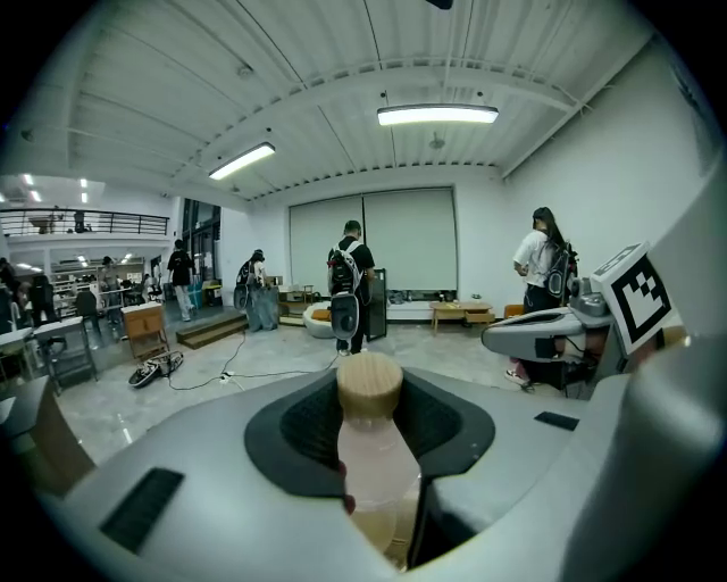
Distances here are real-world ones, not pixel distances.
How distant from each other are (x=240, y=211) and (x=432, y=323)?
17.040 ft

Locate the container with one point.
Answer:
[377,482]

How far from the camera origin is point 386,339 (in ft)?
8.650

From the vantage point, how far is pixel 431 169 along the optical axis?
9.354 feet

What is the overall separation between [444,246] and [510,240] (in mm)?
1325

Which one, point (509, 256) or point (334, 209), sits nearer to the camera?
point (509, 256)

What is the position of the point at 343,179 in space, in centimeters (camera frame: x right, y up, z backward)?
(-41.6, 222.8, -323.4)

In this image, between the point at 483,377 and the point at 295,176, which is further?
the point at 295,176

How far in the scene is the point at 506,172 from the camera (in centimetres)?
233.1

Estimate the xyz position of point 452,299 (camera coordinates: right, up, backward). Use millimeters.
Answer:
(1793, -278, -3227)

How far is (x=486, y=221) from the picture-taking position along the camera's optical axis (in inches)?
108.30

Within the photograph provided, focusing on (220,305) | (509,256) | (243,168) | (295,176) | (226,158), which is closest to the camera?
(226,158)

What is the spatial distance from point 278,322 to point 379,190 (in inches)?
138.14

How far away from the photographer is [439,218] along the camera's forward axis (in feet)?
10.283

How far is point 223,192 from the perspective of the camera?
9.619 ft

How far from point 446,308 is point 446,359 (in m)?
0.882

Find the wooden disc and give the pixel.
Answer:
(368, 384)

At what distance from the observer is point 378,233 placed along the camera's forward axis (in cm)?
342.9

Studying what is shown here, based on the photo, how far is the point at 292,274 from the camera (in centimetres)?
393.7
